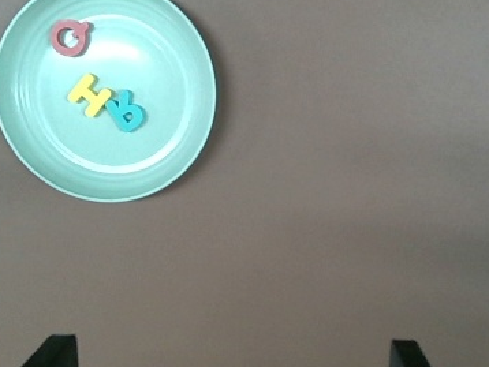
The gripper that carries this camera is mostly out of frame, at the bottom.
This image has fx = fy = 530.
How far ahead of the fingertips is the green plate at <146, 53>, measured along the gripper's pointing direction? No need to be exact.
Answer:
To be level with the green plate at <146, 53>, the gripper must still advance 33 centimetres.
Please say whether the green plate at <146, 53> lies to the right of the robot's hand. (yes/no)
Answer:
No
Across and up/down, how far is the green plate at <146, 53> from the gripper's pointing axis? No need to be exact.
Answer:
The alignment correction needed for the green plate at <146, 53> in the tool frame is 10 centimetres left and 14 centimetres up.
